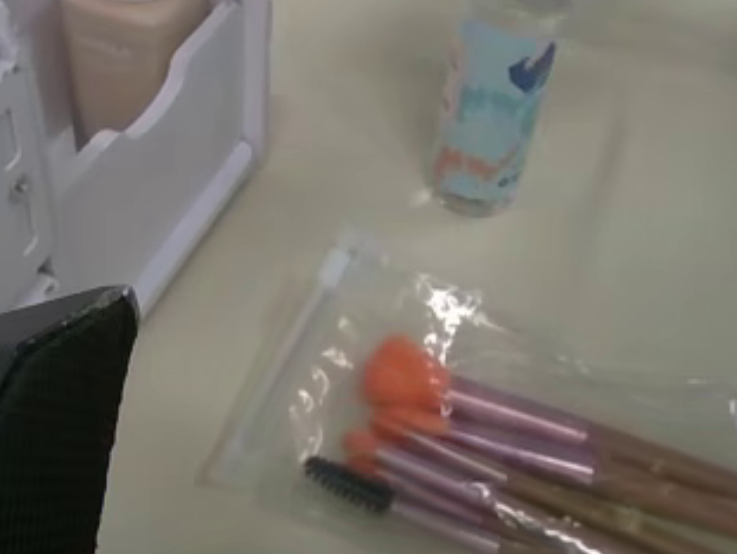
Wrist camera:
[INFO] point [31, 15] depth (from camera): 23.9 cm
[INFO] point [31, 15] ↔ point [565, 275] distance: 17.7 cm
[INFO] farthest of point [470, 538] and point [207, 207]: point [207, 207]
